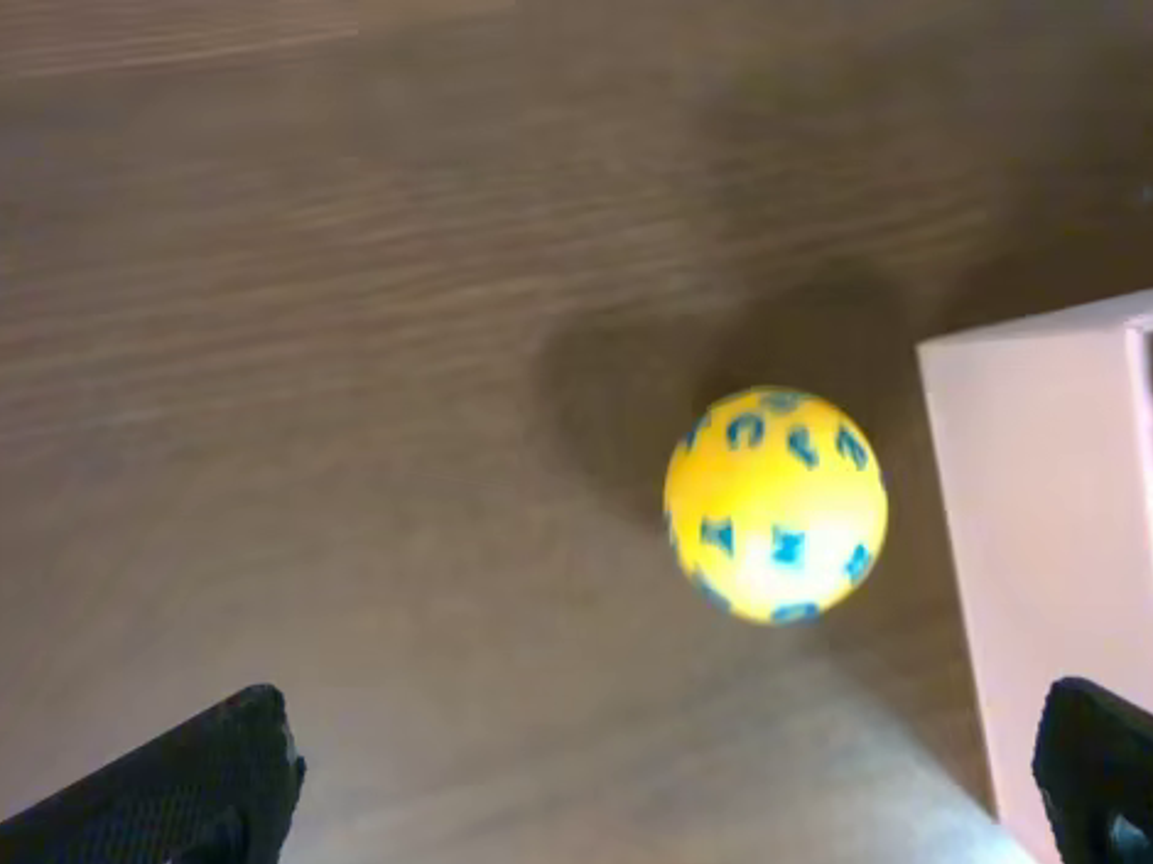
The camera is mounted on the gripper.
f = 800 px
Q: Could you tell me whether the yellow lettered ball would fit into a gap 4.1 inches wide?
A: Yes.
